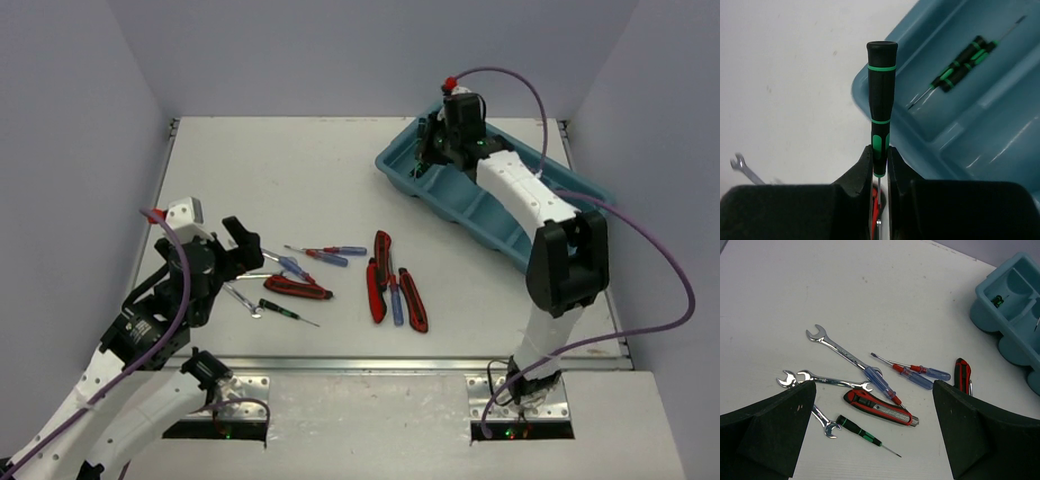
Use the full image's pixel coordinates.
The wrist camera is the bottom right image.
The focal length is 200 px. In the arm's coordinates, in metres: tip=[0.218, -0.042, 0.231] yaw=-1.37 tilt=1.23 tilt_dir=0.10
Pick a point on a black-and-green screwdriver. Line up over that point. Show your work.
Black-and-green screwdriver: at (860, 432)
Where the gripper would land: (842, 411)
Offset right in the picture ≈ 0.034 m
Offset up in the picture ≈ -0.039 m
Picture right, in the arm's axes = (cos(yaw), sin(yaw)) = (cos(-1.37), sin(-1.37)) = (0.199, -0.980)
Picture up, in the arm's axes = (-sin(yaw), cos(yaw)) = (0.980, 0.199)
Move = offset right * picture right + offset up * picture up = 0.034 * (0.199, -0.980) + (-0.039) * (0.980, 0.199) = (-0.031, -0.041) m
Goal = tip + move = (0.218, -0.042) + (-0.031, -0.041) = (0.187, -0.083) m
Distance to move = sqrt((-0.031)^2 + (-0.041)^2) = 0.051 m
Already lined up (within 0.02 m)? 0.051 >= 0.02, so no
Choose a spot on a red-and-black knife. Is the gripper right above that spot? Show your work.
Red-and-black knife: at (880, 407)
Where the gripper would land: (842, 411)
Offset right in the picture ≈ 0.070 m
Offset up in the picture ≈ 0.007 m
Picture right, in the arm's axes = (cos(yaw), sin(yaw)) = (cos(-1.37), sin(-1.37)) = (0.199, -0.980)
Picture up, in the arm's axes = (-sin(yaw), cos(yaw)) = (0.980, 0.199)
Move = offset right * picture right + offset up * picture up = 0.070 * (0.199, -0.980) + 0.007 * (0.980, 0.199) = (0.021, -0.067) m
Goal = tip + move = (0.218, -0.042) + (0.021, -0.067) = (0.239, -0.109) m
Distance to move = sqrt(0.021^2 + (-0.067)^2) = 0.070 m
Lined up (within 0.02 m)? 0.070 >= 0.02, so no
